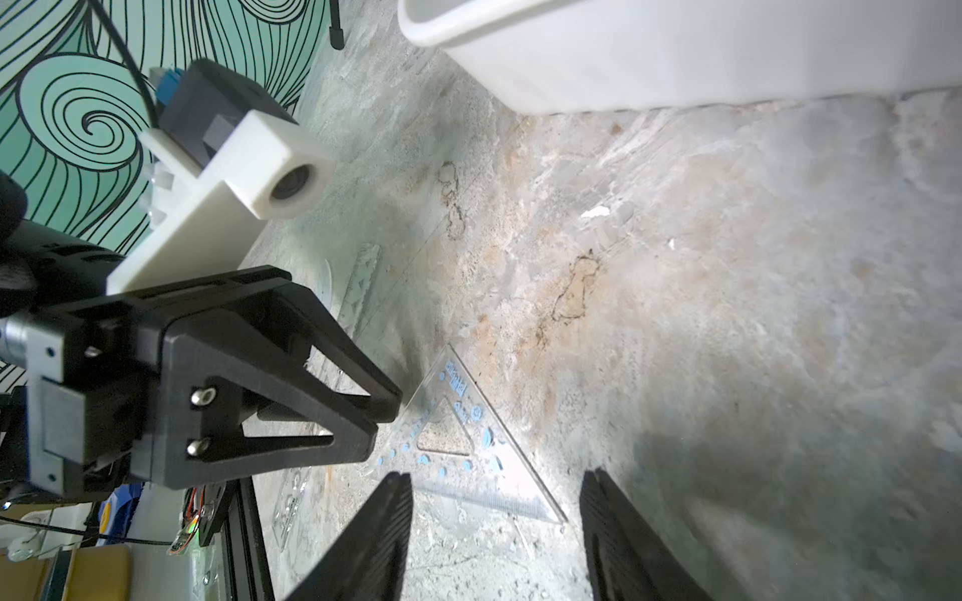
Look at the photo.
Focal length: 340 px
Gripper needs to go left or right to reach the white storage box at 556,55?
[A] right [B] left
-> A
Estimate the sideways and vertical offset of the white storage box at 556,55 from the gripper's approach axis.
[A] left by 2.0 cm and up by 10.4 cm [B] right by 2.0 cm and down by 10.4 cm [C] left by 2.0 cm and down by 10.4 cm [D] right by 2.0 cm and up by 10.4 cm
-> D
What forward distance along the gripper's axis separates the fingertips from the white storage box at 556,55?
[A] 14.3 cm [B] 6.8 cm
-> B
